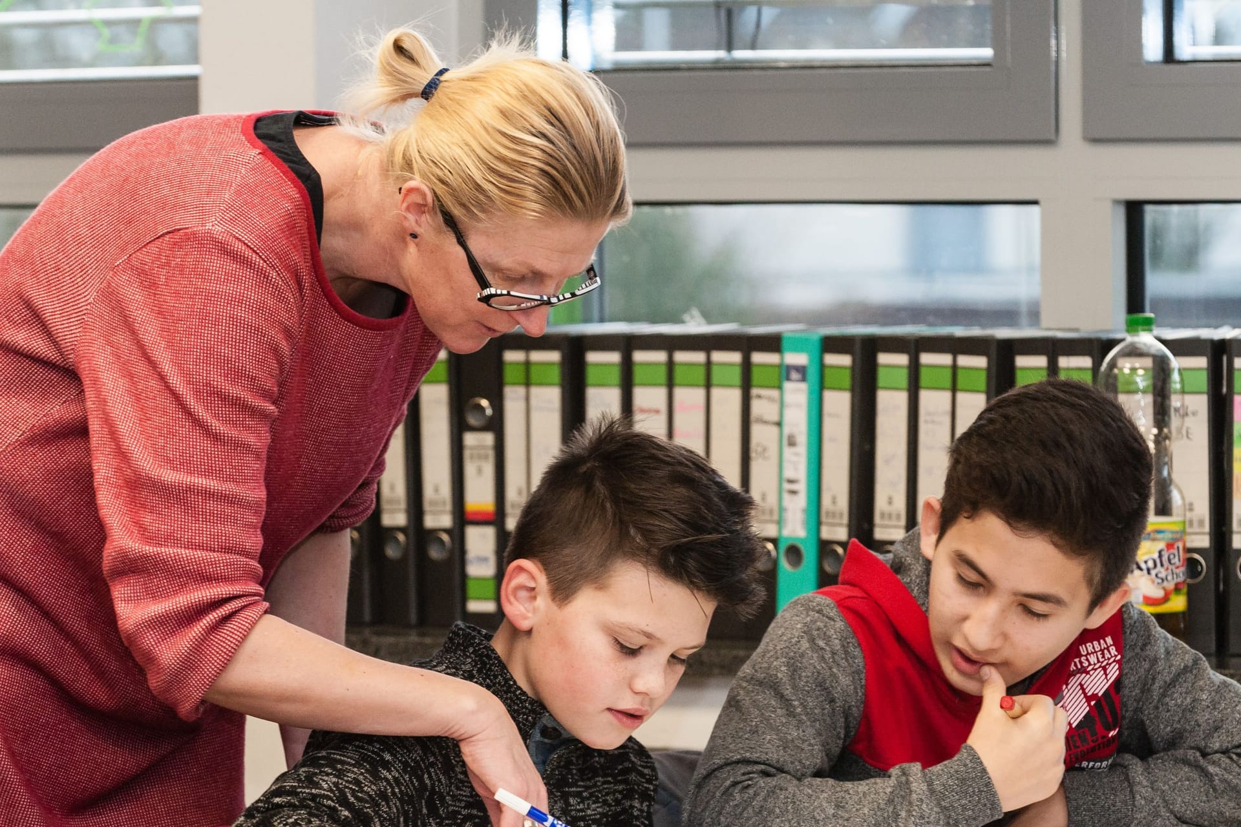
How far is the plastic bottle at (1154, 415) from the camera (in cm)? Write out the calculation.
Endpoints: (1146, 312), (1160, 626)
Real span: about 36.9 cm
Span in pixels = sqrt((1160 - 1146)^2 + (626 - 312)^2) = 314 px
Focal length: about 3090 px
Depth = focal length * real span / span in pixels = 3090 * 36.9 / 314 = 363.1 cm
